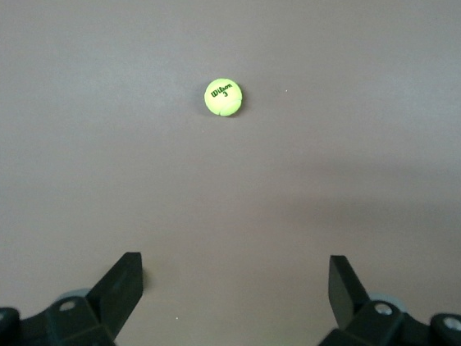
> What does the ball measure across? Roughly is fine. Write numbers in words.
seven centimetres
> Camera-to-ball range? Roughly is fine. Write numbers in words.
fifty-seven centimetres
